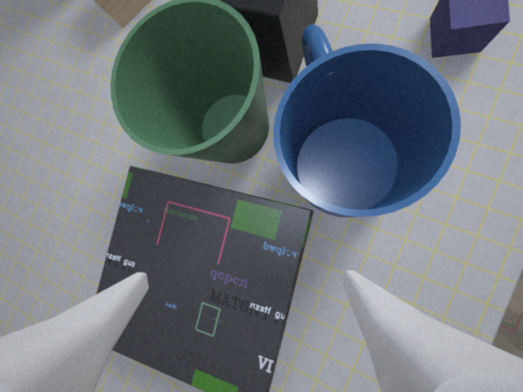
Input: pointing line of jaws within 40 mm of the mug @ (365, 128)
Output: No.
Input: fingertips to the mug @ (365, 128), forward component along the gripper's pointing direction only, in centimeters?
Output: Around 11 cm.
